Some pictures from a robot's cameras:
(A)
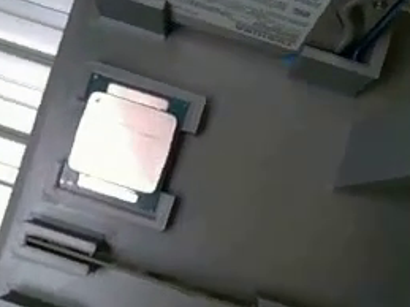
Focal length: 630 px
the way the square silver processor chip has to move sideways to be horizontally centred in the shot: right.
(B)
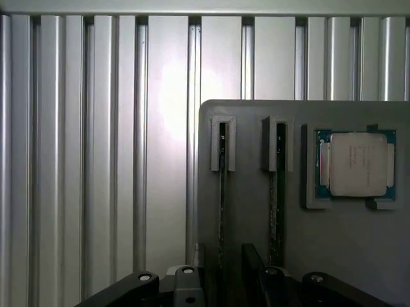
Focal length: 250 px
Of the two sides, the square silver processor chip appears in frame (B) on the right.
